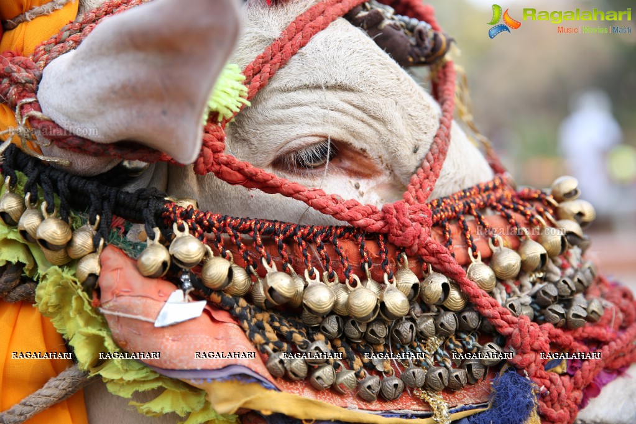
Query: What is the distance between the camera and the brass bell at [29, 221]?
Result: 63.1 centimetres.
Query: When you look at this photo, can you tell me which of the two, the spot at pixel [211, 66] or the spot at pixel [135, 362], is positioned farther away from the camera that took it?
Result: The spot at pixel [135, 362].
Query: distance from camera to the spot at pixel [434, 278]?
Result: 66.5 centimetres.
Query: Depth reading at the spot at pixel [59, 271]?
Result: 62.5 centimetres.
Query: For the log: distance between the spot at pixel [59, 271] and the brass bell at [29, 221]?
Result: 4.6 centimetres.
